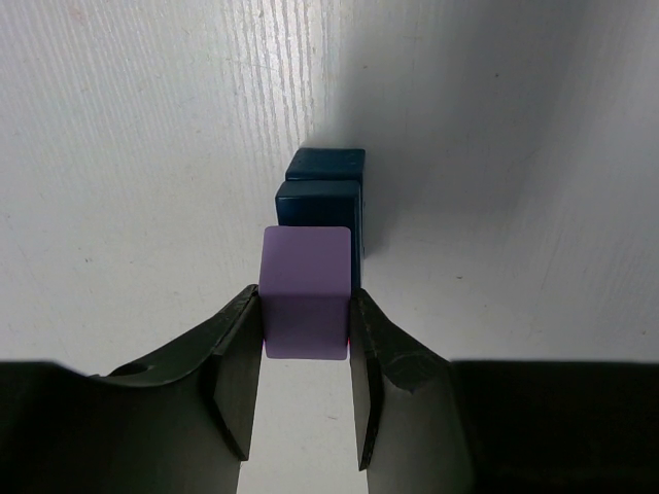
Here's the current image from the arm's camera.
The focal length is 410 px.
Operator: What's the camera's distance to the spot at pixel x=587, y=272?
Robot: 0.195 m
Operator: What distance separates the spot at pixel x=250, y=119 from the camera?
Robot: 0.175 m
Operator: What is the Euclidean distance between the spot at pixel x=391, y=76 and the spot at pixel x=250, y=119?
Robot: 0.062 m
Operator: What's the z-distance of the spot at pixel x=574, y=459 from the camera?
Robot: 0.029 m
Operator: Does the camera see the spot at pixel x=269, y=196 at a greater distance than the spot at pixel x=277, y=417? Yes or no?
Robot: no
Operator: What's the camera's distance to the spot at pixel x=136, y=77?
Robot: 0.171 m
Operator: What's the camera's distance to the spot at pixel x=391, y=76?
Robot: 0.158 m
